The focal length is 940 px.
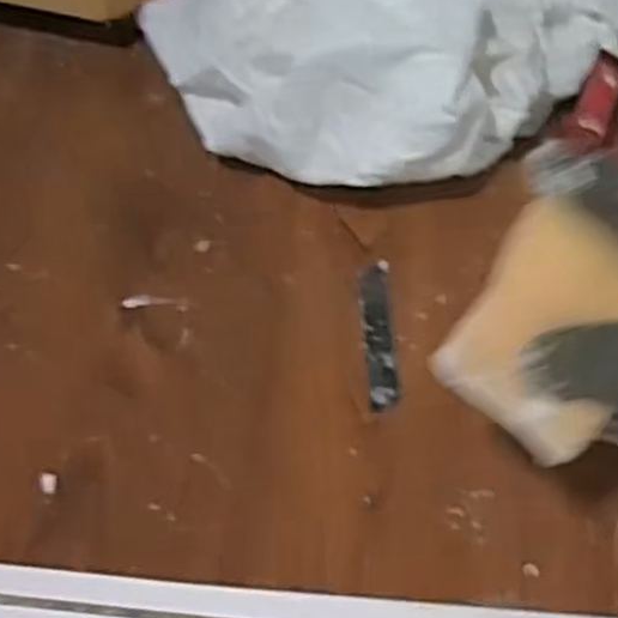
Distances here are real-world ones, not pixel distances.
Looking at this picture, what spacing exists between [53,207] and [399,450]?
279 mm

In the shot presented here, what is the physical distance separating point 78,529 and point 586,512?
243 mm

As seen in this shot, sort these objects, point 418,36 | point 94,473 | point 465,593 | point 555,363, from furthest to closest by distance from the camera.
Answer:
point 418,36, point 94,473, point 465,593, point 555,363

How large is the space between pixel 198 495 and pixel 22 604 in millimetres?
113

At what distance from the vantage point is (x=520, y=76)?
57.4 centimetres

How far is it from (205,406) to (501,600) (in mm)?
181

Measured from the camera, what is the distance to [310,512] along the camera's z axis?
45.4 centimetres

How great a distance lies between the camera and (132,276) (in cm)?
56.0

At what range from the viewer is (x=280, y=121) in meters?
0.542

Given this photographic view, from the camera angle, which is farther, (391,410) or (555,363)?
(391,410)

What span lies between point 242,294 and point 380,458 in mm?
133

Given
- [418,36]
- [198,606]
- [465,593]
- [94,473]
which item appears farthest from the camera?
[418,36]

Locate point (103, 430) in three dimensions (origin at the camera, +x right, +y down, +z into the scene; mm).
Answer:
(-104, 62, 490)

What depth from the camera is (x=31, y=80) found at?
69.0cm

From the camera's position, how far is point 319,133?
0.540 m

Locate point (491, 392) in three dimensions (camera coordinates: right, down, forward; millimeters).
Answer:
(67, 31, 342)

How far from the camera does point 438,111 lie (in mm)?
512

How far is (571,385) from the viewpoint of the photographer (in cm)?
32.4

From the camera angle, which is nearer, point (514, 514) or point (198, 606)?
point (198, 606)

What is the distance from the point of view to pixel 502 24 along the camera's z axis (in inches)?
23.32

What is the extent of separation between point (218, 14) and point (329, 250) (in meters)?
0.218

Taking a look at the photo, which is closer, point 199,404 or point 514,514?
point 514,514

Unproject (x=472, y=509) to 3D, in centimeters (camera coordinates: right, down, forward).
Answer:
(7.8, 9.6, 44.4)
